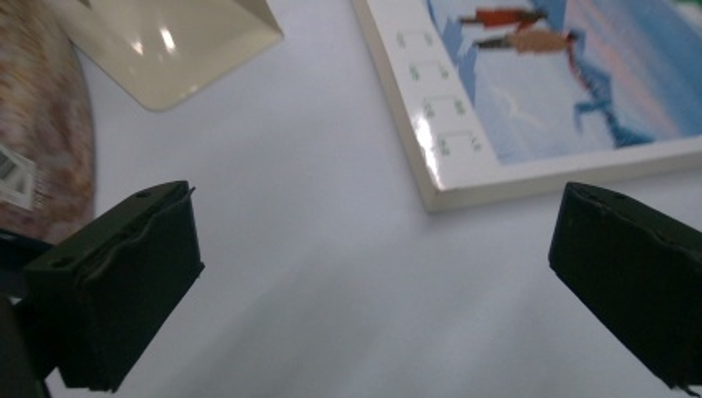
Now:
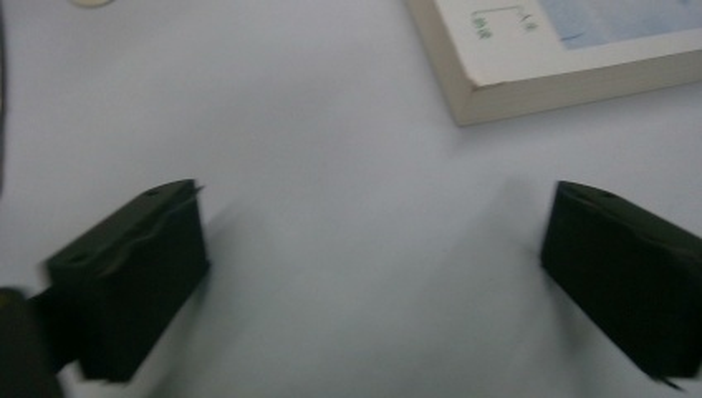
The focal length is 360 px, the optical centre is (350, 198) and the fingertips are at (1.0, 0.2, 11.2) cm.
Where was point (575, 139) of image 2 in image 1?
[514, 225]
